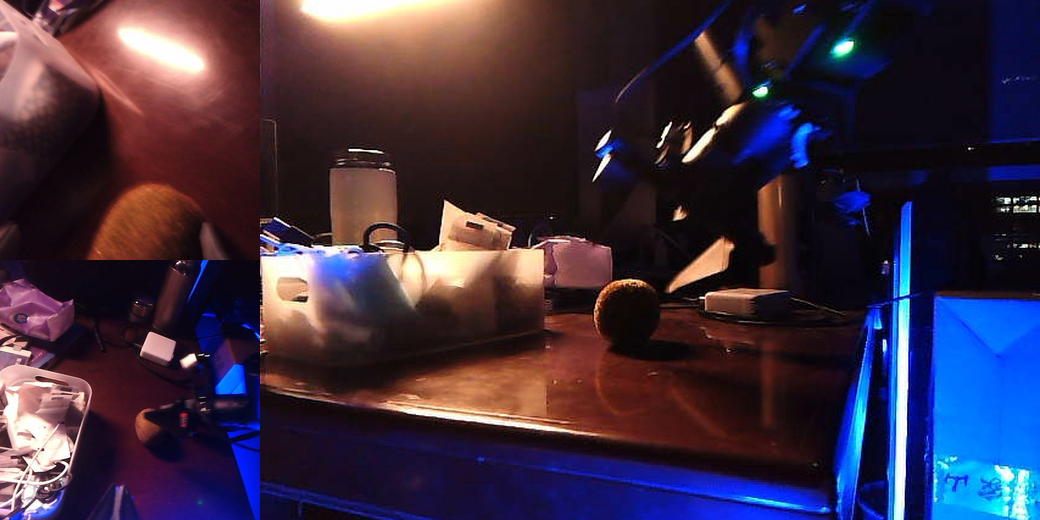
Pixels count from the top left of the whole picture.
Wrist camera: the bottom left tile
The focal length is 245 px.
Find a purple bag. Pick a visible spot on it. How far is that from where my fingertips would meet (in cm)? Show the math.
Where the fingertips would meet: pixel (118, 489), depth ≈ 9.5 cm
Purple bag: pixel (32, 311), depth ≈ 50.7 cm
Forward = object depth − fingertip depth = 50.7 − 9.5 = 41.2 cm
Right of the fingertips ≈ -21.6 cm
Down from the fingertips ≈ -20.0 cm
Total distance = √(forward² + right² + down²) = √(41.2² + (-21.6)² + (-20.0)²) = 50.6 cm
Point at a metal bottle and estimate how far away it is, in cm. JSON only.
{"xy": [173, 292], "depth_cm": 59.4}
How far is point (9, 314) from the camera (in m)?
0.51
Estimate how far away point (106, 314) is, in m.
0.69
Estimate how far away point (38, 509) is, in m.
0.30
